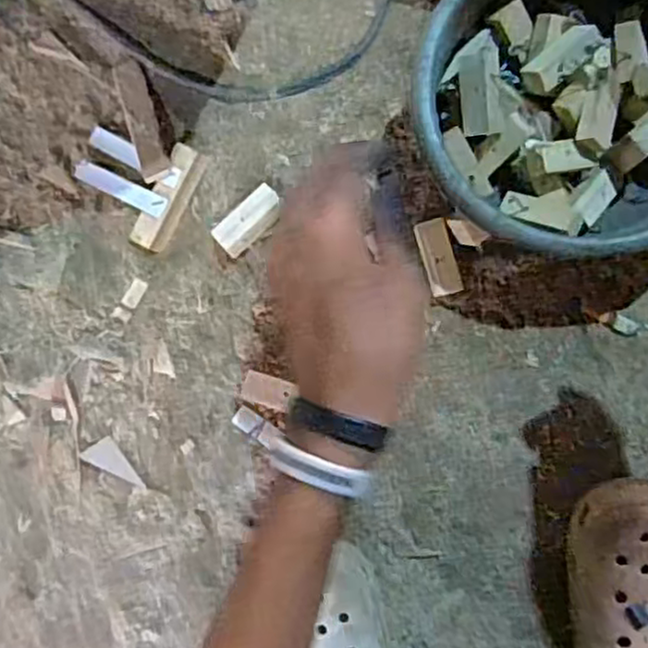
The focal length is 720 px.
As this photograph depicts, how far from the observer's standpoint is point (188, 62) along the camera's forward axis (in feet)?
1.706

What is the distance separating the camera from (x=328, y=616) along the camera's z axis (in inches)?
18.29

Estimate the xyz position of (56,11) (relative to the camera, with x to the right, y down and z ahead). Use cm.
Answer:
(-19.4, -22.7, 52.7)

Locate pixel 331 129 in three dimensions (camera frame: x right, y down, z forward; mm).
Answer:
(5, -138, 513)

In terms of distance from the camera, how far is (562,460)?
1.605 feet

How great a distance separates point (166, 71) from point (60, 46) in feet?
0.266

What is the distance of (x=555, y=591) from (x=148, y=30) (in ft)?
1.594

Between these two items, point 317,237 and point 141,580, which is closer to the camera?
point 317,237

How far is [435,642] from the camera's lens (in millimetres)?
501

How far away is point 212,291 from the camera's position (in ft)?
1.679

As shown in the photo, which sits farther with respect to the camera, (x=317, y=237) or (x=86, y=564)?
(x=86, y=564)

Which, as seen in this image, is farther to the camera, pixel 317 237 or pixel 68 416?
pixel 68 416

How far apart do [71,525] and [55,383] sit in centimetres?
10.1

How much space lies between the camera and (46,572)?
20.47 inches

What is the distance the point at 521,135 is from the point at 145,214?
0.863ft

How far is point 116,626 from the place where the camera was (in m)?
0.516

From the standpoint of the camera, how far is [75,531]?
1.706 feet

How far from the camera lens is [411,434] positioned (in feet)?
1.642

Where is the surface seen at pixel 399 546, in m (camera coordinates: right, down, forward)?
(0.052, 0.154, 0.503)

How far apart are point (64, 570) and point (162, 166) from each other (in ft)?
0.956

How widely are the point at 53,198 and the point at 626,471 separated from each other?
0.445 meters
